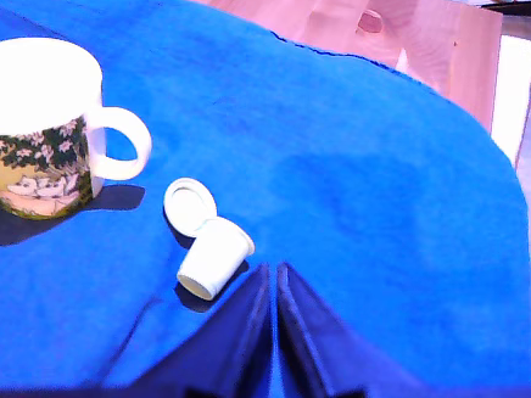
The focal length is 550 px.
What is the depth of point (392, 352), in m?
0.294
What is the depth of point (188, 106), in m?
0.404
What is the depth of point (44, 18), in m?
0.408
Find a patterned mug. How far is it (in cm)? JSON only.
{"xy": [33, 130], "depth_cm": 27.8}
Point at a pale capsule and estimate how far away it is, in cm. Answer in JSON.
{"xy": [212, 261], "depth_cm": 30.0}
